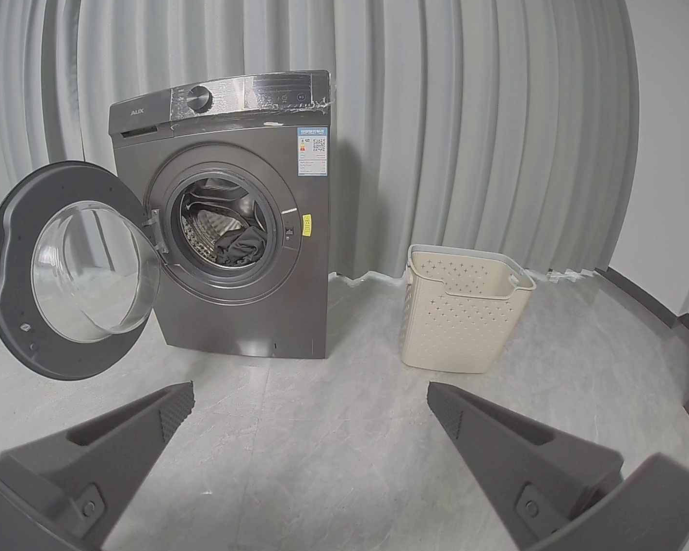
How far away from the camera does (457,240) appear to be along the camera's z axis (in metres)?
1.326

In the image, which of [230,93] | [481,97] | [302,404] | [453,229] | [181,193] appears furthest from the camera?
[453,229]

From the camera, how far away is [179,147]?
0.486 metres

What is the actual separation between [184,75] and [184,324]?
108.2cm

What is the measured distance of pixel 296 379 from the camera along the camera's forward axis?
783 millimetres

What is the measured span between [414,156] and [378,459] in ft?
3.807

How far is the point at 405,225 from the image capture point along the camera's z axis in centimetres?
126.0

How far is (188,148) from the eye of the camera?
0.497 metres

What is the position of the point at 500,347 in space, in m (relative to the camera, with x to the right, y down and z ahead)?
(0.510, 0.235, 0.757)

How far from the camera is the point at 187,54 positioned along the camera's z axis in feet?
2.389

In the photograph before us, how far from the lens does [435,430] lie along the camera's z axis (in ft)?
2.127

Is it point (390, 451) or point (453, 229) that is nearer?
point (390, 451)

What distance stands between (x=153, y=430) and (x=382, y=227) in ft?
4.216

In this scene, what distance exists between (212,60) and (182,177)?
0.741 meters

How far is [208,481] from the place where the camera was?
454 mm

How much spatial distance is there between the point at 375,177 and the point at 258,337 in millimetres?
878

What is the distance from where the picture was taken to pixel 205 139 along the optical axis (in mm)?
487

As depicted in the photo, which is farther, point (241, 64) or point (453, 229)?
point (453, 229)

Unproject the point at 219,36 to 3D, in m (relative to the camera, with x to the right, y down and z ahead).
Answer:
(-0.490, -1.016, 0.701)

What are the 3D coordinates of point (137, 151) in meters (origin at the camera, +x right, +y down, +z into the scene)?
(-0.530, -0.323, 0.473)

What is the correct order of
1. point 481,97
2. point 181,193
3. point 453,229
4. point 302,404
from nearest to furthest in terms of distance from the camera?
point 181,193
point 302,404
point 481,97
point 453,229

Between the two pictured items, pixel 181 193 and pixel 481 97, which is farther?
pixel 481 97

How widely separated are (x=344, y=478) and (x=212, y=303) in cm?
61.0
